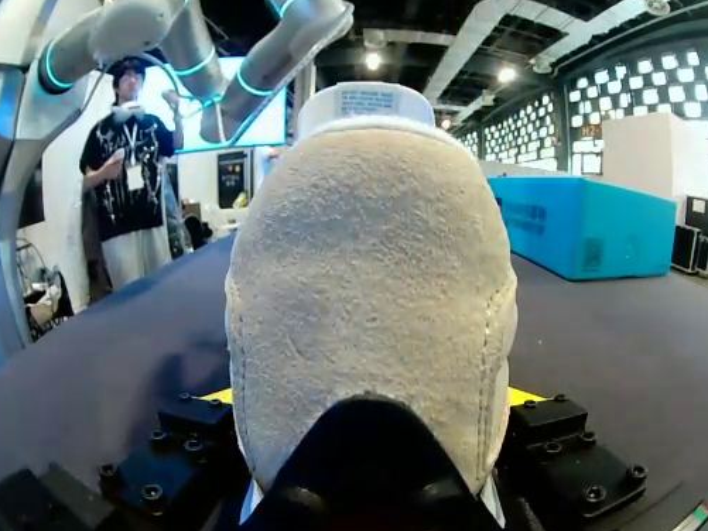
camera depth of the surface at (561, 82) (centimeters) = 441.4
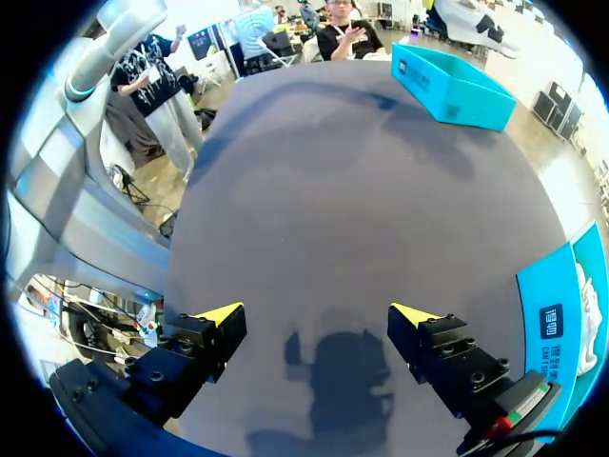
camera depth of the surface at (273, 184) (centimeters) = 35.3
